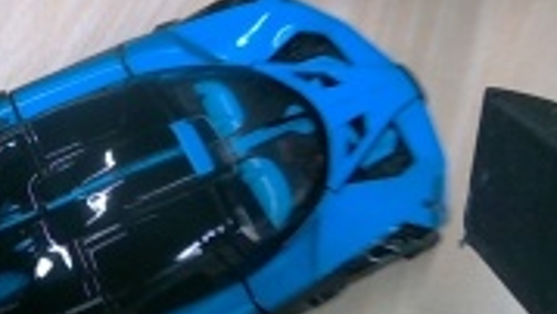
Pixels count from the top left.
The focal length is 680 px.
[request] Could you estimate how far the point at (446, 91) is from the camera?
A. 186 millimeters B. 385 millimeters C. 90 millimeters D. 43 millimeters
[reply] A. 186 millimeters
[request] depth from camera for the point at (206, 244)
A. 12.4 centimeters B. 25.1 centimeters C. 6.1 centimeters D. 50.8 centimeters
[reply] A. 12.4 centimeters
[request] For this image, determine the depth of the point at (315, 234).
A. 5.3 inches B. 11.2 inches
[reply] A. 5.3 inches
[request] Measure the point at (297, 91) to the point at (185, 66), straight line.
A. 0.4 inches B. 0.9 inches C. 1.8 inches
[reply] B. 0.9 inches
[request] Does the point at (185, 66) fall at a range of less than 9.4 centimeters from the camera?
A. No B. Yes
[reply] A. No
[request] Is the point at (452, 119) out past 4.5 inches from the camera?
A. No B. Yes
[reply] B. Yes
